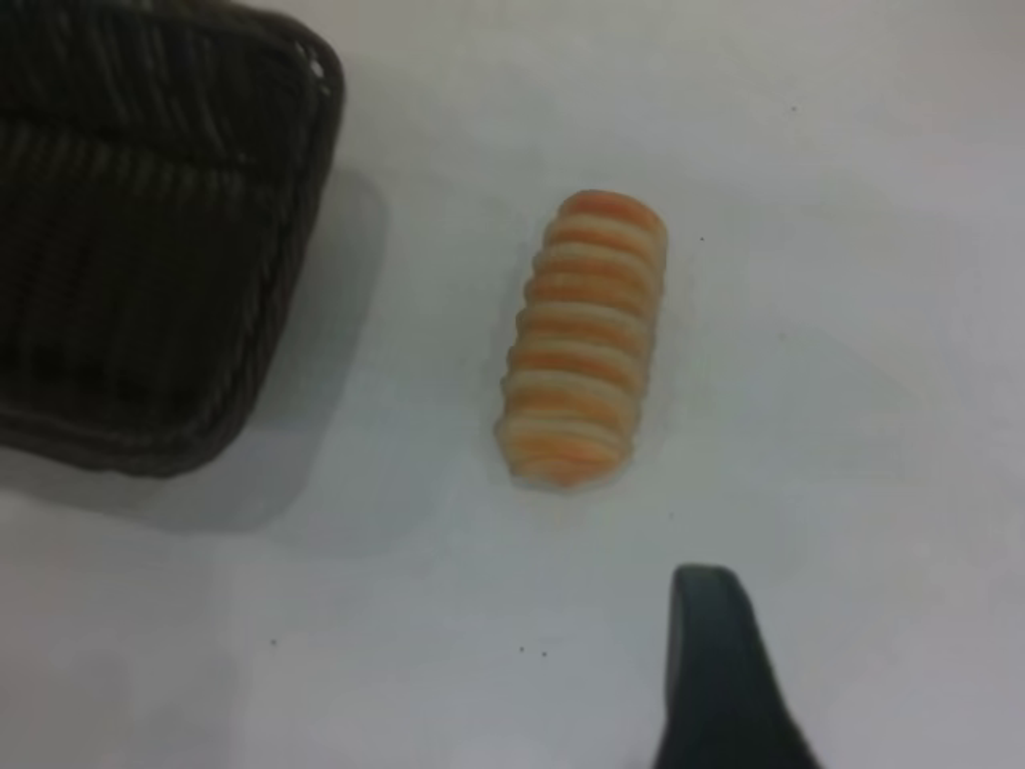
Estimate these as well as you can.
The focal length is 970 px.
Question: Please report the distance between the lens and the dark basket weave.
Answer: about 470 mm

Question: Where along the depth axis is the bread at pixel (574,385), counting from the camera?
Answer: about 420 mm

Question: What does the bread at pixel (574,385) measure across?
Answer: about 60 mm

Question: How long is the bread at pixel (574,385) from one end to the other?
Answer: about 141 mm

